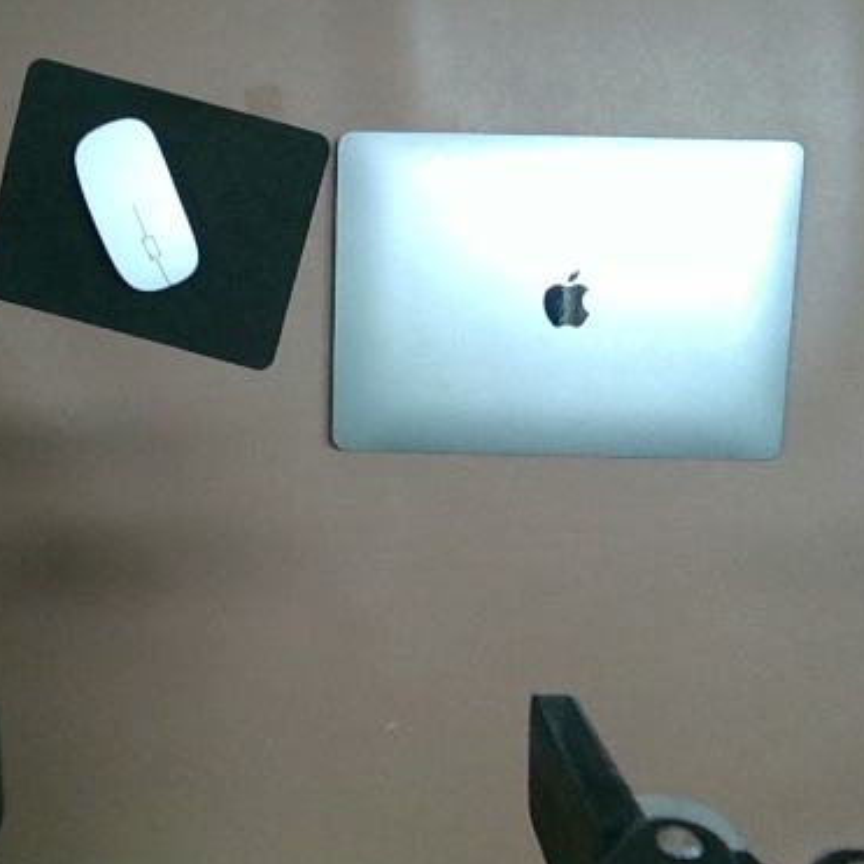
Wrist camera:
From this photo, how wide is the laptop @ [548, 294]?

About 209 millimeters

